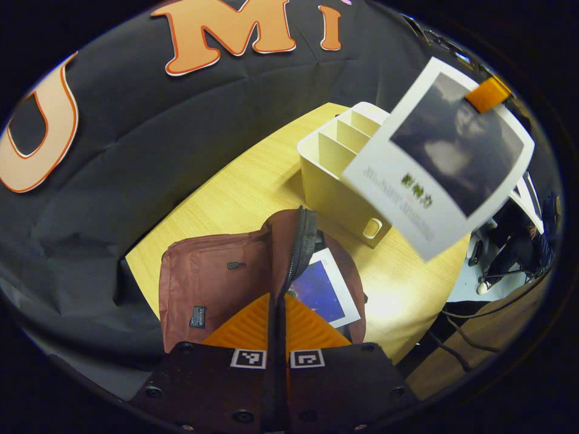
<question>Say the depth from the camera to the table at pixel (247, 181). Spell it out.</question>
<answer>Fifty-six centimetres.</answer>
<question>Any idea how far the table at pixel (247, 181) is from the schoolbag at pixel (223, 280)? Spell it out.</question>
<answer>Thirty-five centimetres.</answer>
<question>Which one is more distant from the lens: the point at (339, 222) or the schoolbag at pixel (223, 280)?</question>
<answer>The point at (339, 222).</answer>
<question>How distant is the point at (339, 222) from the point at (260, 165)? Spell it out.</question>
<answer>Thirty-two centimetres.</answer>
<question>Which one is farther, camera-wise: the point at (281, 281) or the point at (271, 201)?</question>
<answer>The point at (271, 201).</answer>
